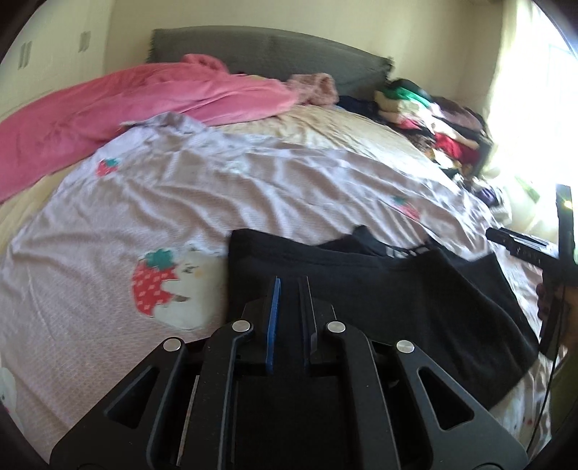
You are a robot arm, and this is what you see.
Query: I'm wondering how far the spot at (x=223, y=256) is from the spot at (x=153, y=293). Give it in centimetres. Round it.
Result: It comes to 8 cm.
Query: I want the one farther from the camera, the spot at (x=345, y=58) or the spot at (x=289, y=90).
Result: Looks like the spot at (x=345, y=58).
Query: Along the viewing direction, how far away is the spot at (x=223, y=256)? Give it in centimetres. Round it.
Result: The depth is 21 cm.
